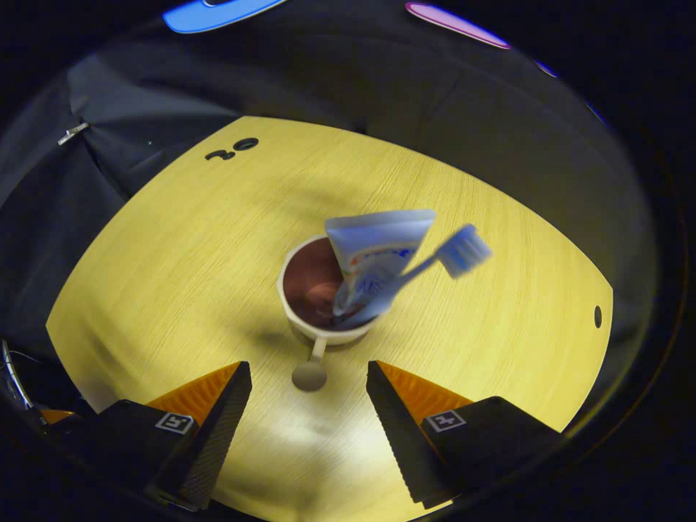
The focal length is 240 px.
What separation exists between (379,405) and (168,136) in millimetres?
740

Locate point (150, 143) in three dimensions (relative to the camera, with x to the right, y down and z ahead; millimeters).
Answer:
(-520, -387, 387)

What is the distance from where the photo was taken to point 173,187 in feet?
1.040

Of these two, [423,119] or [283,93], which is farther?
[283,93]

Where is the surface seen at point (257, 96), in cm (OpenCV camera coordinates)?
(-16.2, -38.9, 33.5)

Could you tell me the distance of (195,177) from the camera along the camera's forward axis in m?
0.329

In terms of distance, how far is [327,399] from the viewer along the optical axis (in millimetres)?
190

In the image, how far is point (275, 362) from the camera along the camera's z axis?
20.3 cm

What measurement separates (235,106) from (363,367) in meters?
0.621

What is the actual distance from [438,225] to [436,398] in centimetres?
26.3

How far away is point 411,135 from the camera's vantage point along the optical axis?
0.333m

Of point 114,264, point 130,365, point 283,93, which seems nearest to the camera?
point 130,365

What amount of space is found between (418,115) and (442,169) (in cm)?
12.9

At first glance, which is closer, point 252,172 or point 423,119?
point 423,119

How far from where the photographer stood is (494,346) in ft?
0.751

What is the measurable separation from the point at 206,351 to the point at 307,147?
40.1 centimetres

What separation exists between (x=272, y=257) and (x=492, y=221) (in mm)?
341

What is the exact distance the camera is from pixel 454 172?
37.5 cm

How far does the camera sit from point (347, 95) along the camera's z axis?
0.939ft

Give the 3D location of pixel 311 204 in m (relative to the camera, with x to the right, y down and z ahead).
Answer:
(-0.048, -0.087, 0.305)

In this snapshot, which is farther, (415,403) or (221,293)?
(221,293)

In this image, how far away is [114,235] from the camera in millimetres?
260

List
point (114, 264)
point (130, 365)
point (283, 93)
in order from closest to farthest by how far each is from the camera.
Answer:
point (130, 365) < point (114, 264) < point (283, 93)
